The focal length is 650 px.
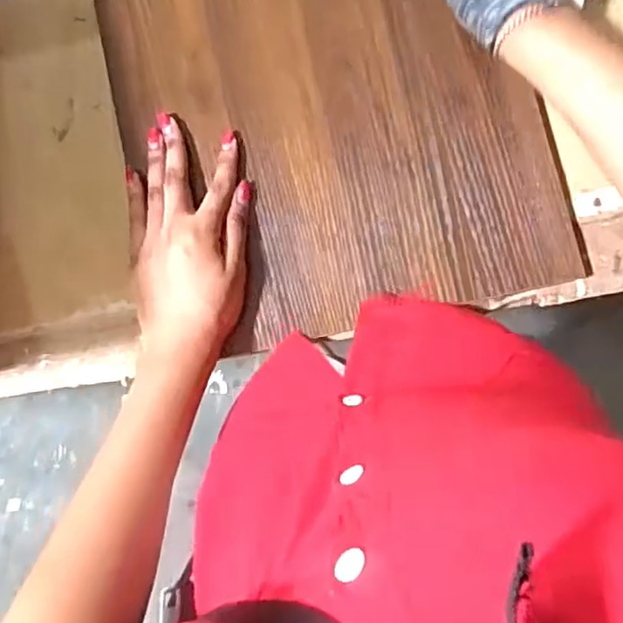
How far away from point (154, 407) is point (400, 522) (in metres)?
0.23

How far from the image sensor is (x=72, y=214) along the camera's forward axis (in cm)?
54.1

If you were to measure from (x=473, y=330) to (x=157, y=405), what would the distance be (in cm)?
22.6

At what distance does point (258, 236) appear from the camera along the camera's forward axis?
51.9 centimetres

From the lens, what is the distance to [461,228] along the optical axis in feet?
1.66

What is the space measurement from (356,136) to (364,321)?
0.495 ft

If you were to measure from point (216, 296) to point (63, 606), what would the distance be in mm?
210

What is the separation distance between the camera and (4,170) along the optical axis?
0.54 metres

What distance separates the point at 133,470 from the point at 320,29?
1.185 feet

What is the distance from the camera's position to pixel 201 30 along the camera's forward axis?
516 mm

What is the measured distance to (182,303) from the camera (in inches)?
19.01

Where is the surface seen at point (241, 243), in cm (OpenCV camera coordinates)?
(-5.6, -5.8, 50.6)

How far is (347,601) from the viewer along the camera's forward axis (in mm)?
251

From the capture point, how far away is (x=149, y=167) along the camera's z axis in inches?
20.11

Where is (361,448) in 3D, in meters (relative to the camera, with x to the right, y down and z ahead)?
(0.026, 0.067, 0.356)

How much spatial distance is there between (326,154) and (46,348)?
0.29 meters

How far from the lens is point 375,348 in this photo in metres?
0.46

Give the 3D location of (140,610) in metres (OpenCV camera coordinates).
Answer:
(-0.102, 0.170, 0.412)
